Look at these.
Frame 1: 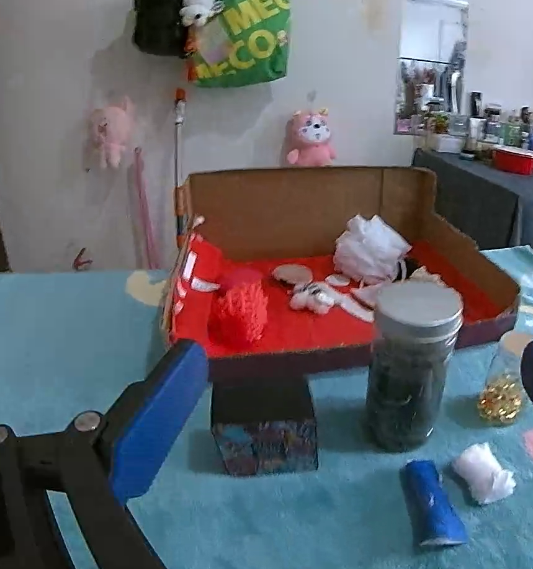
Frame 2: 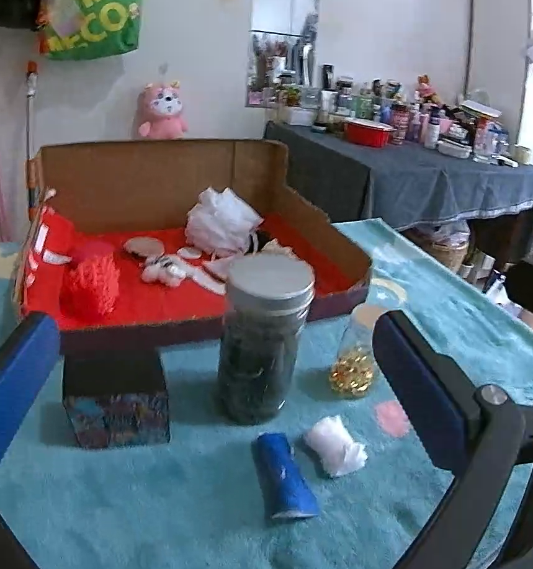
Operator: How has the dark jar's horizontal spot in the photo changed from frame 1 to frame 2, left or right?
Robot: left
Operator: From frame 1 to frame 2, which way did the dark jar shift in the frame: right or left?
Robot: left
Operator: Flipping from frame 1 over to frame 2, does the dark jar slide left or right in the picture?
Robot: left
